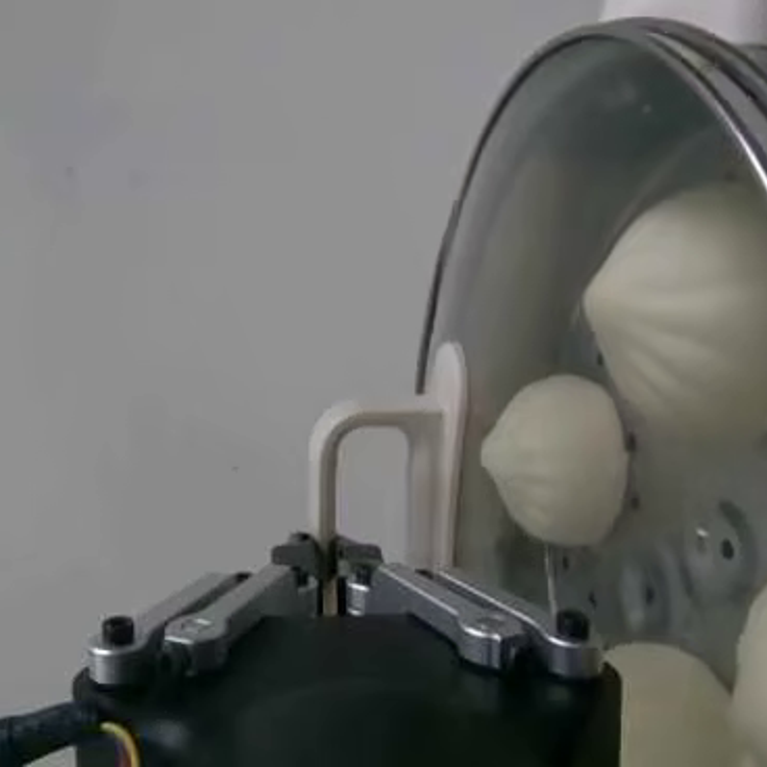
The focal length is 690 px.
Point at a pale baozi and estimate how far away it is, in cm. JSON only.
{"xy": [553, 449], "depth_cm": 29.0}
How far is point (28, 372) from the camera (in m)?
0.544
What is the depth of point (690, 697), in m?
0.223
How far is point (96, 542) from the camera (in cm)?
56.6
